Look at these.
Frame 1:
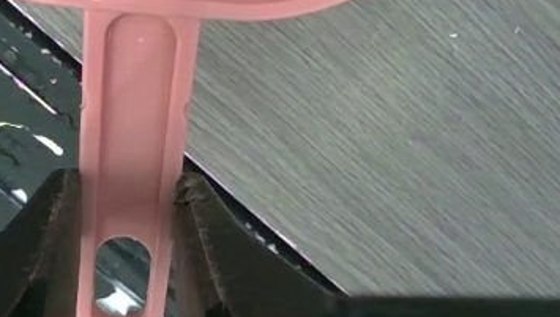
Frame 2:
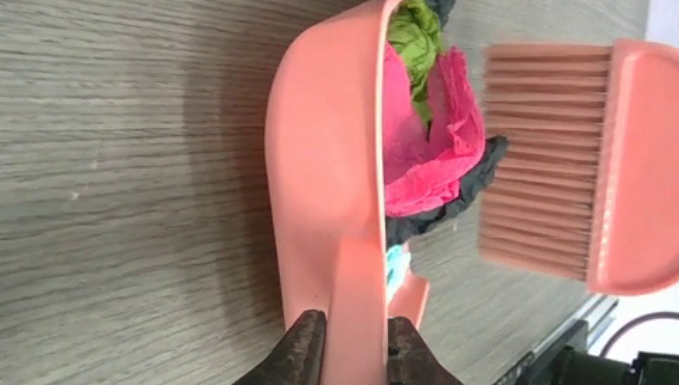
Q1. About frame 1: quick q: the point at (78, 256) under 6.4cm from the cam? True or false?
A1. False.

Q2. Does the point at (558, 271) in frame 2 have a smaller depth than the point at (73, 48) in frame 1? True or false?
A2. False.

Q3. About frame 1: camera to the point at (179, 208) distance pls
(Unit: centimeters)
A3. 13.5

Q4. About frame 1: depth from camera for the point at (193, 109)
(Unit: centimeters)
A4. 27.9

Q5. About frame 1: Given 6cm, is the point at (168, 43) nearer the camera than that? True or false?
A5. False.

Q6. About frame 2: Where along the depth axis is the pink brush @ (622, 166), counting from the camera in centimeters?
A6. 27.2

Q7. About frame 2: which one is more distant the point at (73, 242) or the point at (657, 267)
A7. point at (657, 267)

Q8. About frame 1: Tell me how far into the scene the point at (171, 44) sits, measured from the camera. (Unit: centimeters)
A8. 12.8

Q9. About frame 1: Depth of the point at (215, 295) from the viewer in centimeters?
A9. 8.3

